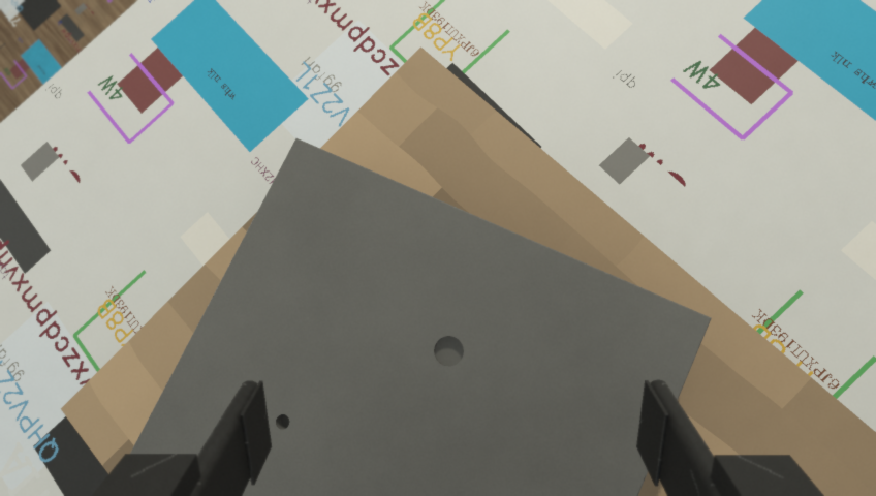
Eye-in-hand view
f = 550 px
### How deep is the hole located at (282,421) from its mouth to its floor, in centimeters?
about 0.6 cm

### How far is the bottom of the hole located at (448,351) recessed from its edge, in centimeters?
about 0.3 cm

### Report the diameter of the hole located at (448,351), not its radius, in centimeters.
about 1.1 cm

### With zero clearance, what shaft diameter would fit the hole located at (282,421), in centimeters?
about 0.6 cm

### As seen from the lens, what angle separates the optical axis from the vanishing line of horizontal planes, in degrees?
about 77°

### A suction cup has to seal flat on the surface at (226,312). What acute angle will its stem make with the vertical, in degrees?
about 0°

